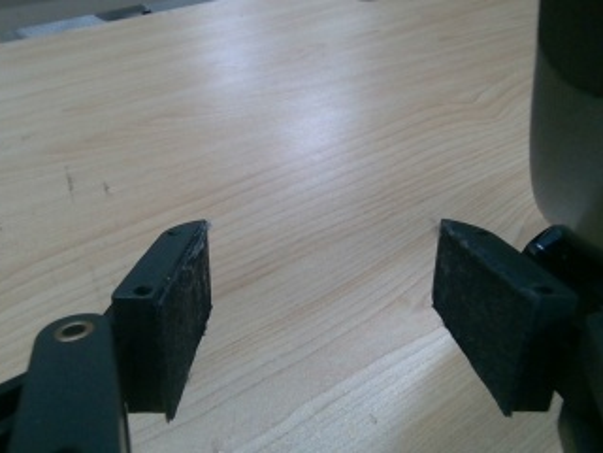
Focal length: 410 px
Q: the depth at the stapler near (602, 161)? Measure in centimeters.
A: 11.3 cm.
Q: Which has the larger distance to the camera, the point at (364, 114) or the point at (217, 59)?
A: The point at (217, 59).
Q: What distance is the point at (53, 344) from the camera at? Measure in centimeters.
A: 6.2 cm.
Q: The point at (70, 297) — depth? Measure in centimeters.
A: 20.2 cm.
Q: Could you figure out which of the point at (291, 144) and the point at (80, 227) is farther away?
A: The point at (291, 144).
